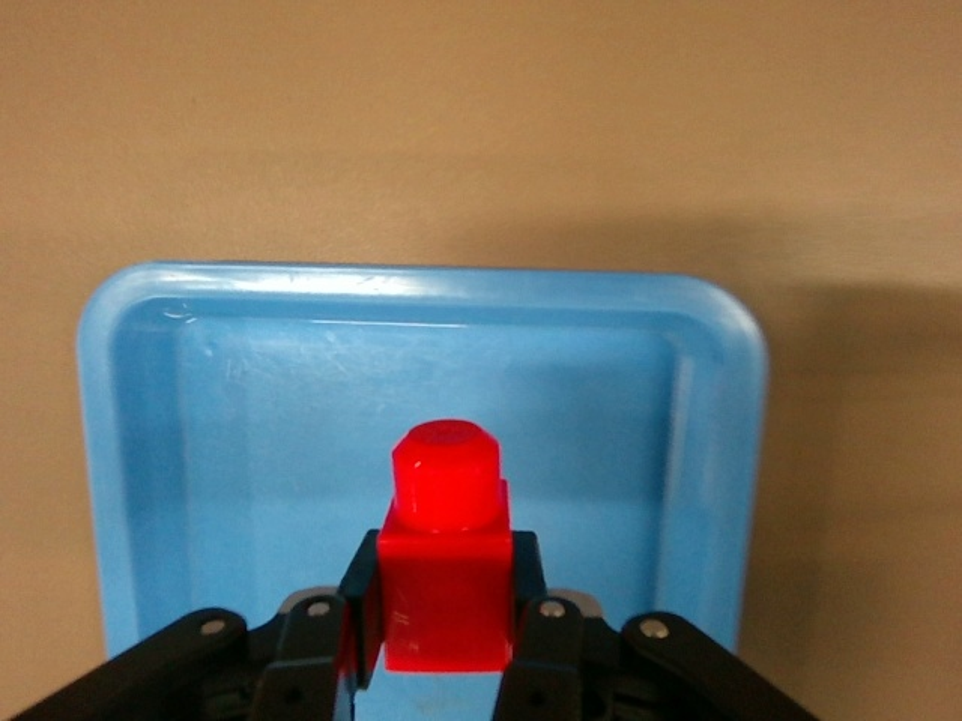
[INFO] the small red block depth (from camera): 5.1 in.
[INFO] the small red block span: 2.3 in.
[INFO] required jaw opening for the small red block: 1.2 in.
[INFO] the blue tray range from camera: 10.2 in.
